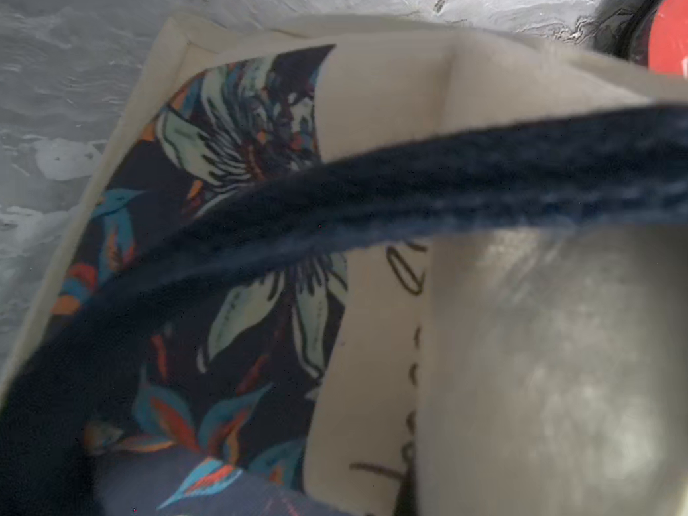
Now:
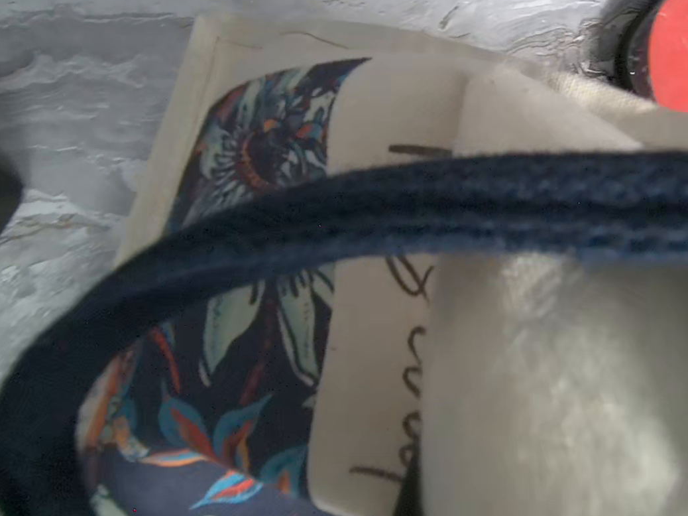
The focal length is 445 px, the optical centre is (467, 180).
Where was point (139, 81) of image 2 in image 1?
[66, 41]
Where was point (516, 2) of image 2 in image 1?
out of view
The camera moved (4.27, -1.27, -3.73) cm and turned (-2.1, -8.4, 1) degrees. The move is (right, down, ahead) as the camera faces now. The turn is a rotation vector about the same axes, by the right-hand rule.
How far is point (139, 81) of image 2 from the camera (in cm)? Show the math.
Match in image 1: (66, 41)
Lens distortion: small, but non-square pixels can throw off triangulation
Depth: about 29.5 cm
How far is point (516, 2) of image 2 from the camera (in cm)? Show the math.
Match in image 1: out of view, so can't triangulate
Depth: about 36.8 cm
